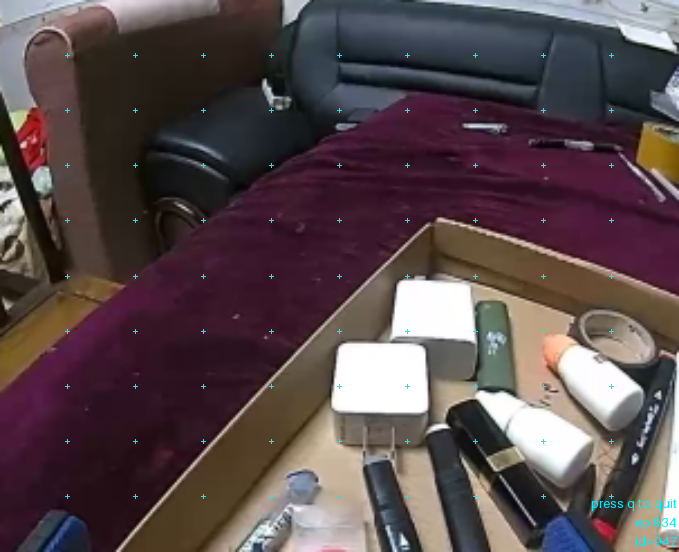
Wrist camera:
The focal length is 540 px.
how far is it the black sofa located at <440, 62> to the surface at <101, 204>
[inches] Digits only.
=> 39.4
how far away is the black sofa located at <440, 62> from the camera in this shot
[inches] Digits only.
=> 57.1
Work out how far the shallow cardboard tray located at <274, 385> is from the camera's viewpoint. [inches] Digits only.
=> 9.0
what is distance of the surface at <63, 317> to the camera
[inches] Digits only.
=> 29.4
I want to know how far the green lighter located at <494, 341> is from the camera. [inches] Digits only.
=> 11.1
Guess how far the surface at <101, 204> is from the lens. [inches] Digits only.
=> 49.1
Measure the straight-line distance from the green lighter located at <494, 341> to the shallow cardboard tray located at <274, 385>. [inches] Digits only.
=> 4.9
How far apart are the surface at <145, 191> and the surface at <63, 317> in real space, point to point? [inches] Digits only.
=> 27.1
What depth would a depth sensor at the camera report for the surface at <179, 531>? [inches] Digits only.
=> 7.1
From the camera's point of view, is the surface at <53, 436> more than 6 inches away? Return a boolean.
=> True
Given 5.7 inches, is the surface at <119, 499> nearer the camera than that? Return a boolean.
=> False
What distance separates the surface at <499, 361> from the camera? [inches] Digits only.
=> 10.6
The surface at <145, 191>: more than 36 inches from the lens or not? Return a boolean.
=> True
